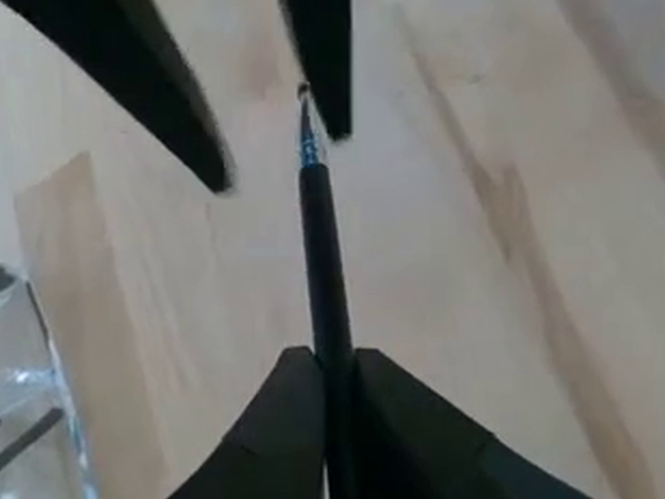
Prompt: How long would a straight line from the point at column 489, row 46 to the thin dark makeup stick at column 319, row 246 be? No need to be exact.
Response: 14 centimeters

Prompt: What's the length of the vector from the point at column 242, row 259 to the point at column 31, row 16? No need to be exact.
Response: 17 centimeters

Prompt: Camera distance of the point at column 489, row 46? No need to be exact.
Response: 23 centimeters

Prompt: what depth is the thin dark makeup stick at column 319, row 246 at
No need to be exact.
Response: 11 centimeters

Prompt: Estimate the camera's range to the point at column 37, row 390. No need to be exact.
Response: 27 centimeters

